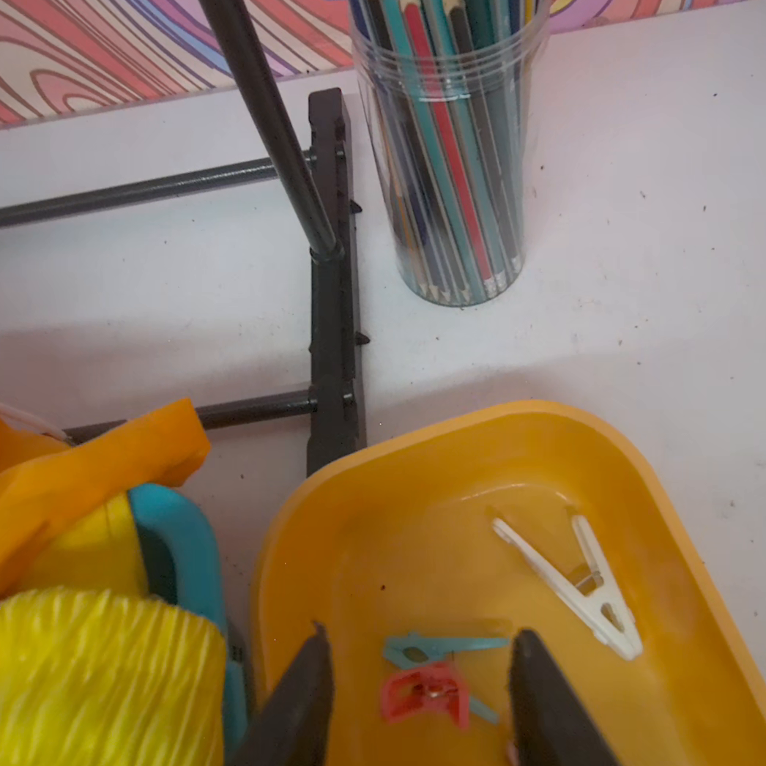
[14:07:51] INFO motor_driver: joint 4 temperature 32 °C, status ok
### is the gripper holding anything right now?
no, nothing is held between its dark fingers.

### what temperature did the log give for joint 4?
32 °c

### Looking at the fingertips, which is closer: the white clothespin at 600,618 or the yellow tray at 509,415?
yellow tray

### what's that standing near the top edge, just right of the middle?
it's a clear plastic container full of pencils.

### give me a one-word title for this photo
clothespins

